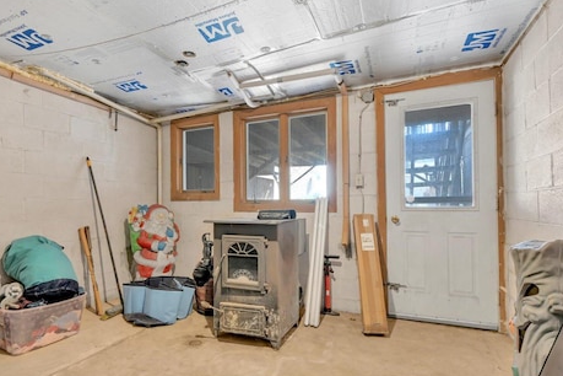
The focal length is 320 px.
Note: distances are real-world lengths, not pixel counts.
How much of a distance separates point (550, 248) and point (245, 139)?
9.36ft

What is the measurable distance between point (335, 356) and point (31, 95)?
130 inches

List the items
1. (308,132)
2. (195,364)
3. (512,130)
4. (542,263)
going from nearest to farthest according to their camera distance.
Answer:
(542,263), (195,364), (512,130), (308,132)

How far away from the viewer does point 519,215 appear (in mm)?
2552

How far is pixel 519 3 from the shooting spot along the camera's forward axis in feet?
7.04

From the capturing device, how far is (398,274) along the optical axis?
3.14 m

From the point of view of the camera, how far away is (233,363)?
2139 mm

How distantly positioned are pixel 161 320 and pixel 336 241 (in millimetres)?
1863

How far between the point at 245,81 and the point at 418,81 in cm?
160

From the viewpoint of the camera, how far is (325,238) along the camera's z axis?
3.24 m

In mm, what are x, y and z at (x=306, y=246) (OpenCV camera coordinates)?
(229, 605, 3305)

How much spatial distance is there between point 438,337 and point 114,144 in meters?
3.69

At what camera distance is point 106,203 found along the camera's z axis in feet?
10.9

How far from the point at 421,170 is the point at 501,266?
1.02m

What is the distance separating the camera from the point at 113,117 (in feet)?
11.3

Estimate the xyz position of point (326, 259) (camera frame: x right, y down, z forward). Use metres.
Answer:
(0.44, 0.73, 3.27)

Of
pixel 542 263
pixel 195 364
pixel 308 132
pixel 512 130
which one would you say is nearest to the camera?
pixel 542 263

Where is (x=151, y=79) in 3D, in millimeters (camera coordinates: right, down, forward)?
(-1260, -1038, 2951)

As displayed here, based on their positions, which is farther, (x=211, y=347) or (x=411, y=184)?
(x=411, y=184)

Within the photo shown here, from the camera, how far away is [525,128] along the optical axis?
2.44m

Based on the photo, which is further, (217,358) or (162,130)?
(162,130)

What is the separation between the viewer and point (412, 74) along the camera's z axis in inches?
123

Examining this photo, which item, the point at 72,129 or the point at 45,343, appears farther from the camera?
the point at 72,129
